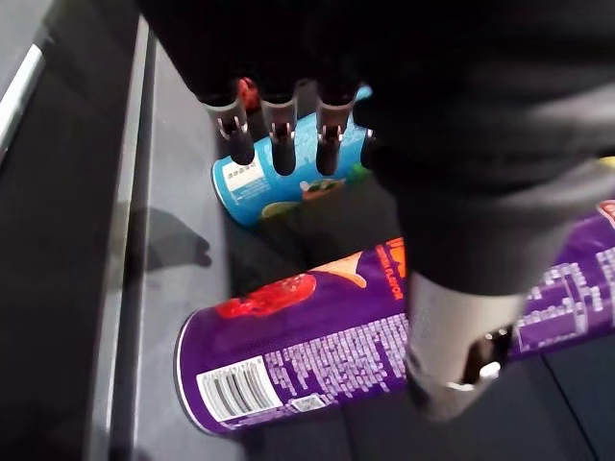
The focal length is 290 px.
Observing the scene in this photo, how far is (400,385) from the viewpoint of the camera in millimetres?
118

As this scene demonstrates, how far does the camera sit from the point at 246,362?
127mm

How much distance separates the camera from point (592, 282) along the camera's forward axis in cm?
10.2

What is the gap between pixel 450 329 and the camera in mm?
67

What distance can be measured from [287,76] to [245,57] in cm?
1.2

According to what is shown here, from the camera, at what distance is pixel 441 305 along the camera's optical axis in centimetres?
6.5

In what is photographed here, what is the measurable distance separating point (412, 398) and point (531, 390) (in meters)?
0.23

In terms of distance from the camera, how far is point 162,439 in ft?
0.40

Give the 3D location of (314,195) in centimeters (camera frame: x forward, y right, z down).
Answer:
(23.7, -0.1, -3.5)

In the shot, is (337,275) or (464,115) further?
(337,275)

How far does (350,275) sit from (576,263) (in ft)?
0.27

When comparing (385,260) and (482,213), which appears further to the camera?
(385,260)

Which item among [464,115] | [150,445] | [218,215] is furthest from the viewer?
[218,215]

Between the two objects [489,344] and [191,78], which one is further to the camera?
[191,78]

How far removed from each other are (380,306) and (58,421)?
0.18 meters

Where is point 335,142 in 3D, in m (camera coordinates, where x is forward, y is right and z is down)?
(0.157, 0.011, -0.052)

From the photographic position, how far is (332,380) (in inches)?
4.69

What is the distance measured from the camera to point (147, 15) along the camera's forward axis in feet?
0.23

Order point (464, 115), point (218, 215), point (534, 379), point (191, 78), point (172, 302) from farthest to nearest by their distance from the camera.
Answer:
1. point (534, 379)
2. point (218, 215)
3. point (172, 302)
4. point (191, 78)
5. point (464, 115)

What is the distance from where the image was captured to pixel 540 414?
0.24 m

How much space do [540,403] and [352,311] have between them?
0.23m

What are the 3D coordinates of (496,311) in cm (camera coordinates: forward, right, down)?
(6.2, 3.8, 1.5)
